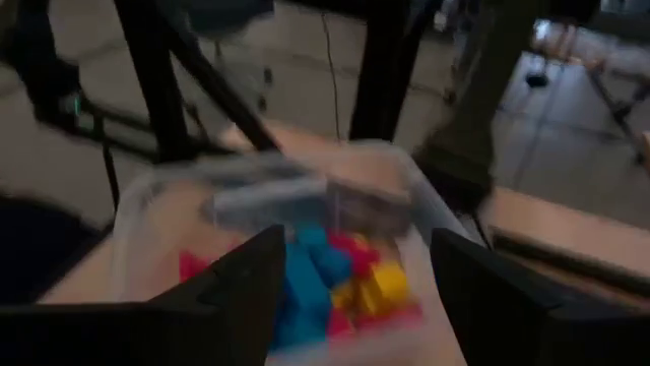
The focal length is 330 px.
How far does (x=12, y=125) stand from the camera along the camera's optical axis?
5.281 ft

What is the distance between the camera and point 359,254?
1.111 ft

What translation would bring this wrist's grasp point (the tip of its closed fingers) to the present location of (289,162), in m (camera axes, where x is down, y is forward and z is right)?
(-0.041, 0.219, -0.046)

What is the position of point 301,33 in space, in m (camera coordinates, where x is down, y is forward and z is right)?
(-1.302, 2.816, -0.212)

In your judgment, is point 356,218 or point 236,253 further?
point 356,218

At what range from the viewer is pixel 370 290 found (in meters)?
0.328

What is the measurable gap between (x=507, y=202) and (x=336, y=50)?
7.931ft

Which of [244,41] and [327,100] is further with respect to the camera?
[244,41]

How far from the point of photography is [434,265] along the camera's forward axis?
102mm

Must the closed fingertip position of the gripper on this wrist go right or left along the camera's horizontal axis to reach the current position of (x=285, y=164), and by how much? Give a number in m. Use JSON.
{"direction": "left", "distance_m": 0.050}

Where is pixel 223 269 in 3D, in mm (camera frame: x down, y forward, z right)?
(19, 74, -23)

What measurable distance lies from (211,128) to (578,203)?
1.807 meters

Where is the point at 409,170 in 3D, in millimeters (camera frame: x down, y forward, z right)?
(-14, 325, 83)

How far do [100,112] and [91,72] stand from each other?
1791 millimetres

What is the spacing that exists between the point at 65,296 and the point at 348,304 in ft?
0.996

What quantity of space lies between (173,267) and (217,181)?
0.127 meters

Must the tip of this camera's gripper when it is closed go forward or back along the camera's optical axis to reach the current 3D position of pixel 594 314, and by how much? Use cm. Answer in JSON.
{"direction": "back", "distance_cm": 5.5}

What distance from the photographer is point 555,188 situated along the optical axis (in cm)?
167.4

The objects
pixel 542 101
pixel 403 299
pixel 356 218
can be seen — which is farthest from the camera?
pixel 542 101

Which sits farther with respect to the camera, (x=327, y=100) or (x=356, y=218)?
(x=327, y=100)

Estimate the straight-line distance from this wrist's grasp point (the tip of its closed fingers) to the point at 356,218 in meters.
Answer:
0.270

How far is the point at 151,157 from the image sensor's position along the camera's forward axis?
0.482m

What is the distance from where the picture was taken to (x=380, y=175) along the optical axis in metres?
0.351

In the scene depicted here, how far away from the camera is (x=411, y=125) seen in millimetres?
1915

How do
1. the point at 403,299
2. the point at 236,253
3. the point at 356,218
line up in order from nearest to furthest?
the point at 236,253
the point at 403,299
the point at 356,218

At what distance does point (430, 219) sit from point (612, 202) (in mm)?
1886

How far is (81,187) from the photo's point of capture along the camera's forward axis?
1.354 metres
